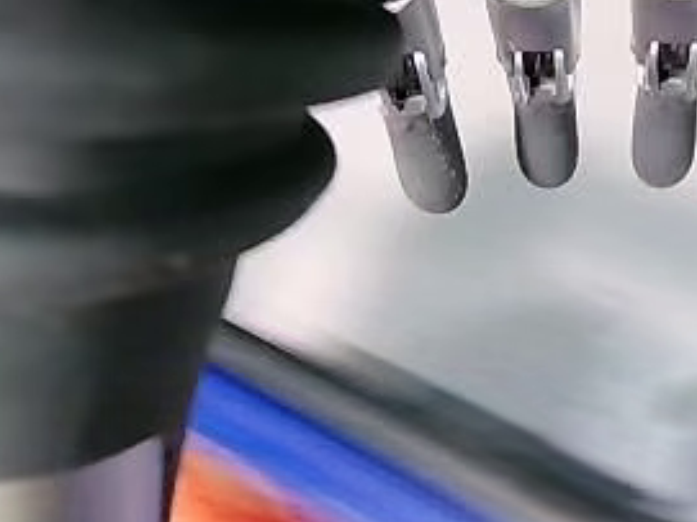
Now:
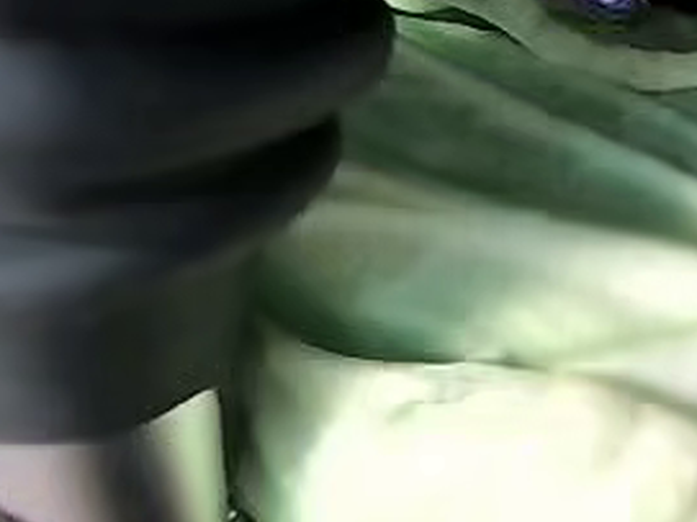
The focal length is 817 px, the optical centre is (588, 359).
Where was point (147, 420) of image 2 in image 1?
on the gripper
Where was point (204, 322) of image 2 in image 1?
on the gripper
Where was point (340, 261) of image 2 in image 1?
out of view
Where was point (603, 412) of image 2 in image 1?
out of view
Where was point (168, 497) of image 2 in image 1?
on the gripper
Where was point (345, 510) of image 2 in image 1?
out of view
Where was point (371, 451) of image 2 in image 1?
out of view
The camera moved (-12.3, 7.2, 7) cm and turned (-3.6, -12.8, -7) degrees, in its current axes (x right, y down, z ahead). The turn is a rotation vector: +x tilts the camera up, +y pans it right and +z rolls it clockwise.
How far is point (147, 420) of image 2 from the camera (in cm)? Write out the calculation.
In image 1: it moves with the camera, so can't triangulate
Depth by eye ≈ 6.6 cm
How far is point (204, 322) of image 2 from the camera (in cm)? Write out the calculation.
In image 1: it moves with the camera, so can't triangulate
Depth by eye ≈ 6.2 cm
